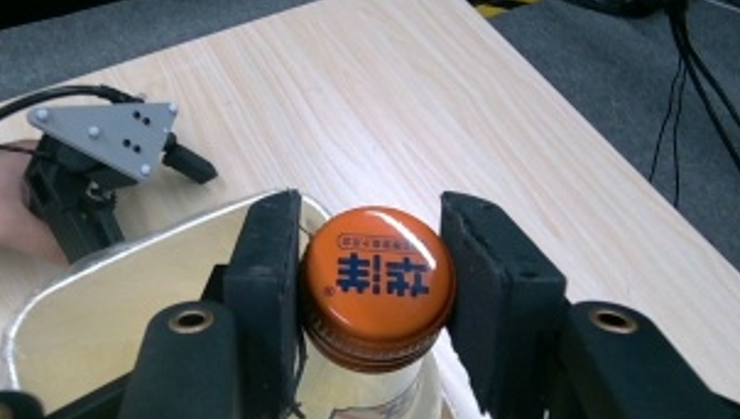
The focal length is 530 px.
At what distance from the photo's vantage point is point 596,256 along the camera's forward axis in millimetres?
454

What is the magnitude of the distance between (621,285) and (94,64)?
4.109 ft

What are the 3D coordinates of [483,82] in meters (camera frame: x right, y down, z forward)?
(0.112, -0.127, 0.538)

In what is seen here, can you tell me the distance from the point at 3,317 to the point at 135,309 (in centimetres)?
15.5

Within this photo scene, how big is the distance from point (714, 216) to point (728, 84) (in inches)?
19.03

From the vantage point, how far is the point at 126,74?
1.572 ft

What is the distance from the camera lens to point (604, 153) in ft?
1.684

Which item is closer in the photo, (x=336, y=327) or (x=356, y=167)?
(x=336, y=327)

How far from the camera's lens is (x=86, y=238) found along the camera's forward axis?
1.045 feet

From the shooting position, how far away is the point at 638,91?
4.891 ft

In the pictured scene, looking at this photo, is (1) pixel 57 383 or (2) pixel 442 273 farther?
(1) pixel 57 383

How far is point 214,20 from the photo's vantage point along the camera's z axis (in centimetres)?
137.2

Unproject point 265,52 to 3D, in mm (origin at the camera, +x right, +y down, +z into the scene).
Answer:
(-103, -155, 516)

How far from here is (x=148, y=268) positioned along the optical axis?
257mm

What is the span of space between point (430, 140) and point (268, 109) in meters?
0.150

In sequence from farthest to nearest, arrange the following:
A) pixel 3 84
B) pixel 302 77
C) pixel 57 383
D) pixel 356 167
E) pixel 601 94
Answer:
pixel 601 94 > pixel 3 84 > pixel 302 77 > pixel 356 167 > pixel 57 383

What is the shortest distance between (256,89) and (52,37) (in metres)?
1.084

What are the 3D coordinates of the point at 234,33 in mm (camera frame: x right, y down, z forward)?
(-137, -178, 524)

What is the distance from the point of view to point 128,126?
0.979 ft

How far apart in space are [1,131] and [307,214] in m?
0.334

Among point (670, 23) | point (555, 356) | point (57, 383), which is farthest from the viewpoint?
point (670, 23)

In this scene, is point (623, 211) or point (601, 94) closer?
point (623, 211)

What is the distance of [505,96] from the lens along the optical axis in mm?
532
